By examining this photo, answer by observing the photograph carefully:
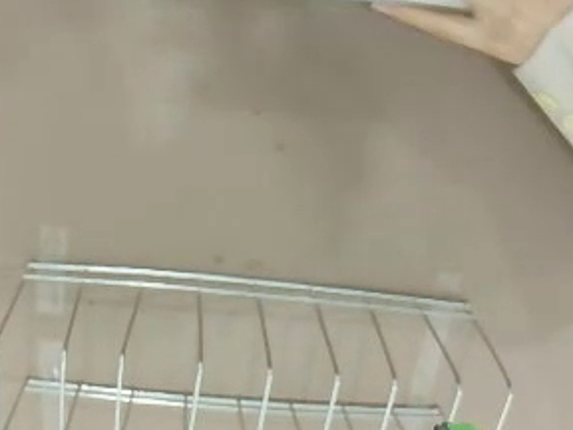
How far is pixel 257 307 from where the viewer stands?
475 mm

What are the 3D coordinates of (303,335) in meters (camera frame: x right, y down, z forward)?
(0.012, 0.081, 0.485)

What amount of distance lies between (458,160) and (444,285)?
88 millimetres

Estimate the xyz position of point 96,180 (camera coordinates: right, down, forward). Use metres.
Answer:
(-0.117, -0.023, 0.438)

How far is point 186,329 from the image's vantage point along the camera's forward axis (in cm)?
47.4

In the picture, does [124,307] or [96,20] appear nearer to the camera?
[96,20]

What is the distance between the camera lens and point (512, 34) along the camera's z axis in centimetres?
36.5

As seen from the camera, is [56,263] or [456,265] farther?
[456,265]

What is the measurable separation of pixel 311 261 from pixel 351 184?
57mm

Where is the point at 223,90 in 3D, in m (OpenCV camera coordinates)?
(-0.037, -0.075, 0.430)

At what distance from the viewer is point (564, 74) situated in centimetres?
36.4

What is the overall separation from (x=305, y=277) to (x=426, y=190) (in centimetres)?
9.8

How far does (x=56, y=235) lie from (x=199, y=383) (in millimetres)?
142

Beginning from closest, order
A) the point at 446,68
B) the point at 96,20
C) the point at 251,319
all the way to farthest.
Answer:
the point at 96,20 < the point at 446,68 < the point at 251,319

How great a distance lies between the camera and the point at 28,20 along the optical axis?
0.404m

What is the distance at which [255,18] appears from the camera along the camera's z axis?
0.419 m

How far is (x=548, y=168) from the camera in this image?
46.8 centimetres

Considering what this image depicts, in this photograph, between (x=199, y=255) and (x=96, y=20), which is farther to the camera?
(x=199, y=255)

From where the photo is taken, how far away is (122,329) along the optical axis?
1.539ft

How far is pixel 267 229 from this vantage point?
46.1 centimetres

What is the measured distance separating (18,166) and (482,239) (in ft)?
1.005

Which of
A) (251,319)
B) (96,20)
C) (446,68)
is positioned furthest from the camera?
(251,319)

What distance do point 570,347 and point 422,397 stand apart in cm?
12.0
